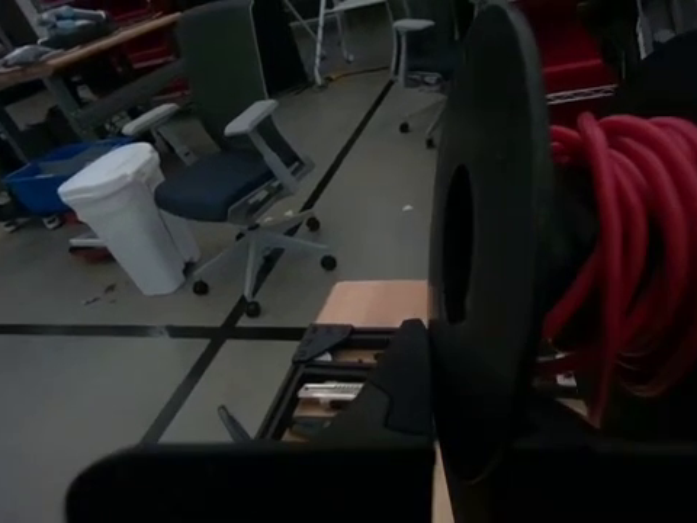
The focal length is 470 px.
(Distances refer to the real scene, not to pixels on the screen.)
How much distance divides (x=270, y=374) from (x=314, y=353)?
47.10 inches

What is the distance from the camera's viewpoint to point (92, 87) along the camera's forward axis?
131.97 inches

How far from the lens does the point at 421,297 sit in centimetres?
62.0

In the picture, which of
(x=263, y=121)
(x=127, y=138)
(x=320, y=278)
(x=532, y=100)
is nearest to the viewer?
(x=532, y=100)

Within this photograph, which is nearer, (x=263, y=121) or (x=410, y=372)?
(x=410, y=372)

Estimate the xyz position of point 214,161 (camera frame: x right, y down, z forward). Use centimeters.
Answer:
(-56.2, -42.1, 205.1)

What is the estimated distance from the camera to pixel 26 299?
2.704 meters

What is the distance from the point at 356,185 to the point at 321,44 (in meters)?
2.636

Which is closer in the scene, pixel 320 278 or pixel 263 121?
pixel 263 121

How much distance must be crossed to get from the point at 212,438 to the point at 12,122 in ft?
8.749

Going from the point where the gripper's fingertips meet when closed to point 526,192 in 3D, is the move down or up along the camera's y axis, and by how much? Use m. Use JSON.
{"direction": "up", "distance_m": 0.029}

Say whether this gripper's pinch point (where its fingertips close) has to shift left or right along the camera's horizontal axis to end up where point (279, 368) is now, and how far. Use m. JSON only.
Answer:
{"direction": "left", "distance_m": 0.264}

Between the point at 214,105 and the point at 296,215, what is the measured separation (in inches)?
25.02

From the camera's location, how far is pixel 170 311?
2209 mm

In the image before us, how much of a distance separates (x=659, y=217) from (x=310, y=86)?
190.36 inches

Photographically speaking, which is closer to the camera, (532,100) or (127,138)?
(532,100)

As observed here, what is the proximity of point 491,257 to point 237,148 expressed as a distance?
6.755ft

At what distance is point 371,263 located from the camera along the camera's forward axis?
2.060 meters

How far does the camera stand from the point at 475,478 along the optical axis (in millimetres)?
69

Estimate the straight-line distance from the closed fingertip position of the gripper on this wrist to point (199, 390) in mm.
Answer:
1787

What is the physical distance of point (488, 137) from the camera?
7.2 cm

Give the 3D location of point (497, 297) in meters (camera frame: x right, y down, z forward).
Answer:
(0.021, 0.005, 0.064)

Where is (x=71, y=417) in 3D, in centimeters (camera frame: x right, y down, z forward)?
(-102.5, 58.3, 183.7)

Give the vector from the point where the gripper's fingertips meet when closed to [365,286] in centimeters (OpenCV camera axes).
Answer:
(0.5, 1.6, 56.7)

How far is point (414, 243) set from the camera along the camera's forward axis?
6.846 feet

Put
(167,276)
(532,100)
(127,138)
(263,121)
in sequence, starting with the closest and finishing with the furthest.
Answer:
(532,100), (263,121), (167,276), (127,138)

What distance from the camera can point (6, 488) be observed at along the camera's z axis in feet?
5.439
